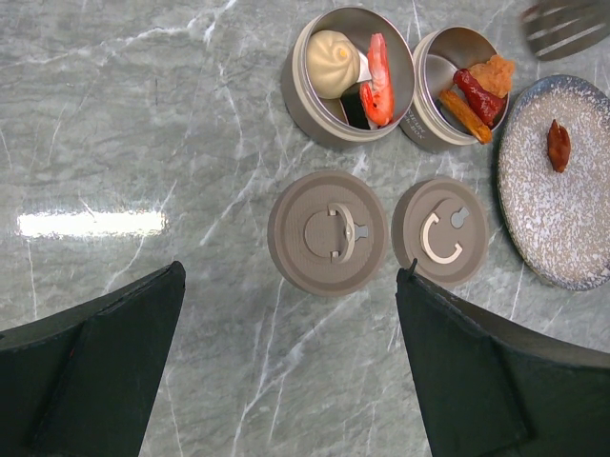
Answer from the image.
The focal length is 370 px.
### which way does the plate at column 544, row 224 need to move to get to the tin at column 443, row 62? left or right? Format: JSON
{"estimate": "left"}

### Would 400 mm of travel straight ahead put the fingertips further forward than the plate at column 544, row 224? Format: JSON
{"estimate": true}

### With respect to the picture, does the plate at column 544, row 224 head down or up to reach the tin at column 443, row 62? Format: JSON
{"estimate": "up"}

